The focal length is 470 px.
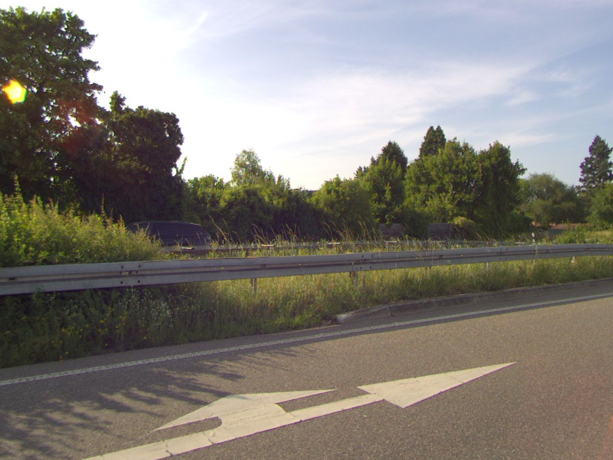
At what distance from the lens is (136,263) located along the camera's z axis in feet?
18.7

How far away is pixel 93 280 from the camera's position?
5.53 meters

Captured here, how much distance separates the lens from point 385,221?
123 ft

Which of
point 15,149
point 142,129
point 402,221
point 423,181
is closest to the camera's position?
point 15,149

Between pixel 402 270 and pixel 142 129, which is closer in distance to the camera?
pixel 402 270

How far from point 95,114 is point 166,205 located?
598 cm

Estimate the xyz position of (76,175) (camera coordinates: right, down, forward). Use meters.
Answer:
(-11.79, -2.67, 22.94)

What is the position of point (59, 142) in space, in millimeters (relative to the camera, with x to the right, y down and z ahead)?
(-14052, -4776, 25233)

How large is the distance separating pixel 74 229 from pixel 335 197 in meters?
27.6

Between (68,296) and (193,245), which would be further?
(193,245)

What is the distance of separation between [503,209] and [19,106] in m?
40.0

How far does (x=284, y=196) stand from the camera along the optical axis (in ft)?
101

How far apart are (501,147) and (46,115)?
3827 centimetres

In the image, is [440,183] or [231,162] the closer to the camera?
[231,162]

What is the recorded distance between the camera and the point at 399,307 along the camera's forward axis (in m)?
7.49

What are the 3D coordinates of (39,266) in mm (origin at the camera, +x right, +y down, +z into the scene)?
(-3036, 403, 5070)

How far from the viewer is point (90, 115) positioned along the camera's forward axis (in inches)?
870

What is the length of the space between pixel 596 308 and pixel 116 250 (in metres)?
7.50

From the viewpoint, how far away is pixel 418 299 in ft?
25.7

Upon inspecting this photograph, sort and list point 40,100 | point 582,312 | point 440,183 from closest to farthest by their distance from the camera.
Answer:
point 582,312, point 40,100, point 440,183

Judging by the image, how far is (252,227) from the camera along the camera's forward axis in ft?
94.3

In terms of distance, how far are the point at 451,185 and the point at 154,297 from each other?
44322 mm

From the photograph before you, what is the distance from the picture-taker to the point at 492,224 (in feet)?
148
